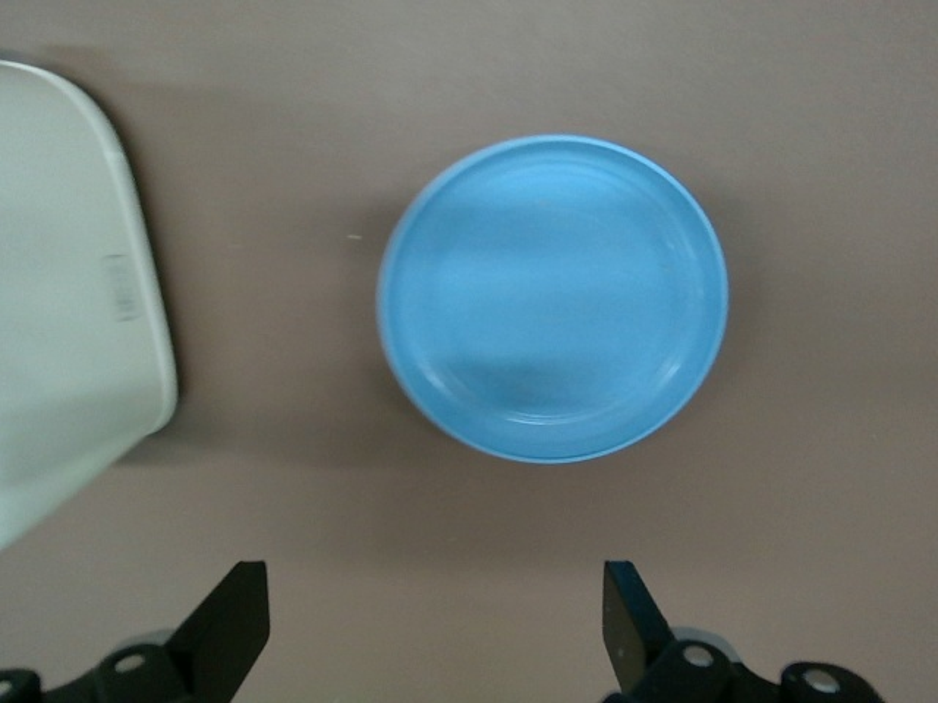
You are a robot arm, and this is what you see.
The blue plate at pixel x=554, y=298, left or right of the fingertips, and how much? Right: 5.9 cm.
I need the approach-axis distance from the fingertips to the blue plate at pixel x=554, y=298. 19.0 cm.
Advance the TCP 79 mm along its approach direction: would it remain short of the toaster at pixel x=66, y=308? Yes.
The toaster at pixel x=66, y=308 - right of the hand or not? No.
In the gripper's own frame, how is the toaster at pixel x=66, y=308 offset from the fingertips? Left: 19.5 cm; up: 7.7 cm; forward: 12.6 cm.
